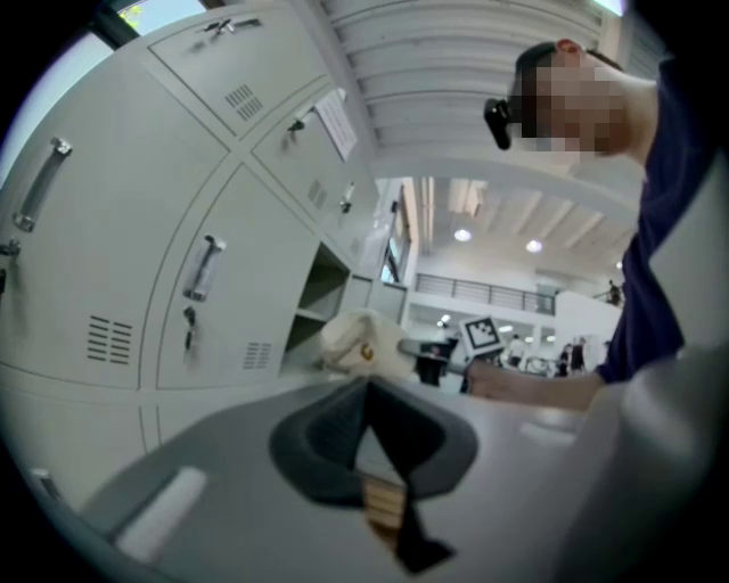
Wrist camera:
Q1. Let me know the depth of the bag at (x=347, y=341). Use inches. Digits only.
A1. 15.4

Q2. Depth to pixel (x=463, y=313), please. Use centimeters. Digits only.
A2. 574.5

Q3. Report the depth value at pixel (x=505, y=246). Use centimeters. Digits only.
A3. 535.7

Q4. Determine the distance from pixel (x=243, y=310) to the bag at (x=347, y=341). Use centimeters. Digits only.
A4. 23.7

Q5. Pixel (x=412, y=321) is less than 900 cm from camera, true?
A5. Yes.

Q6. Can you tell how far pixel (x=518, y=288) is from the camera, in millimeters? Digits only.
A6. 5106

